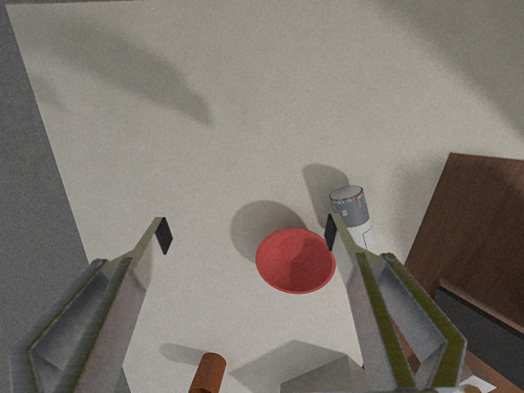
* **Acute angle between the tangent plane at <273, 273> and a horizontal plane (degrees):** 54°
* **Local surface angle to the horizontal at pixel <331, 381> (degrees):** 90°
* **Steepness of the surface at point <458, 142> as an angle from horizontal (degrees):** 0°
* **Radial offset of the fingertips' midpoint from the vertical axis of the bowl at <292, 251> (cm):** 9.1 centimetres
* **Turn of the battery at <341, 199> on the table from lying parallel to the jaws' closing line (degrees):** 70°
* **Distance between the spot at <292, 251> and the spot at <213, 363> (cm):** 24.9 centimetres
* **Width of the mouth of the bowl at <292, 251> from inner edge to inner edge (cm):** 8.2 centimetres
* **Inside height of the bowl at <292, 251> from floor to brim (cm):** 2.7 centimetres
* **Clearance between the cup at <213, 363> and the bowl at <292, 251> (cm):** 20.8 centimetres
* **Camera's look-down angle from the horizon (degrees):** 67°
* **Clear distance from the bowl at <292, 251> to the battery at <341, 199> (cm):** 1.3 centimetres
